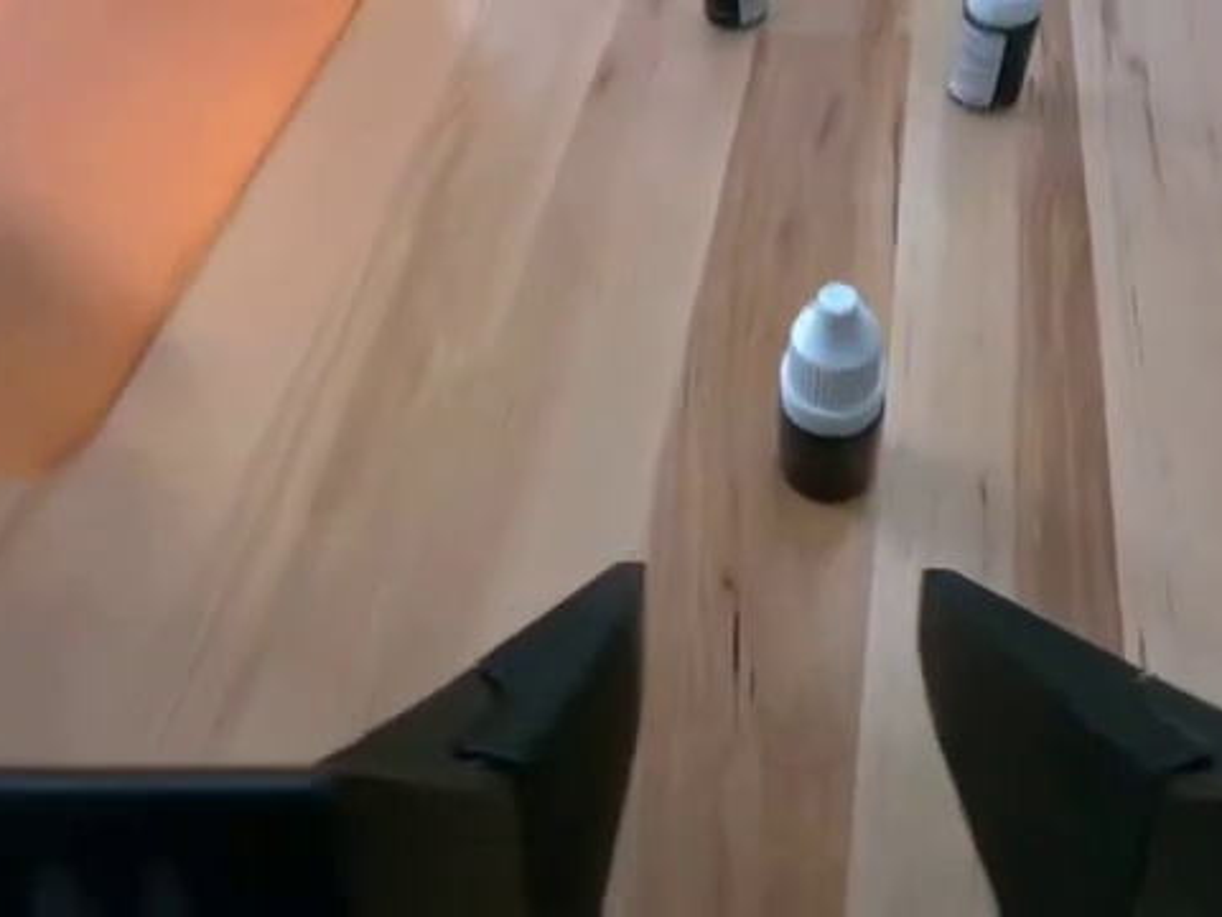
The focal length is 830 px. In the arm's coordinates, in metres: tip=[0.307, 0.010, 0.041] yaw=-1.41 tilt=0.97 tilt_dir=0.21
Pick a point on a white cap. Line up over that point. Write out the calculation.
White cap: pixel (833, 368)
Where the gripper would land: (799, 702)
Gap right in the picture ~ 0.007 m
Gap up in the picture ~ 0.037 m
Picture right, in the arm's axes = (cos(yaw), sin(yaw)) = (cos(-1.41), sin(-1.41)) = (0.160, -0.987)
Picture up, in the arm's axes = (-sin(yaw), cos(yaw)) = (0.987, 0.160)
Move = gap right * picture right + gap up * picture up = 0.007 * (0.160, -0.987) + 0.037 * (0.987, 0.160) = (0.038, -0.001) m
Target = tip + move = (0.307, 0.010) + (0.038, -0.001) = (0.345, 0.009) m
Distance to move = sqrt(0.038**2 + (-0.001)**2) = 0.038 m
Lined up before the move (within 0.02 m)? 0.038 >= 0.02, so no
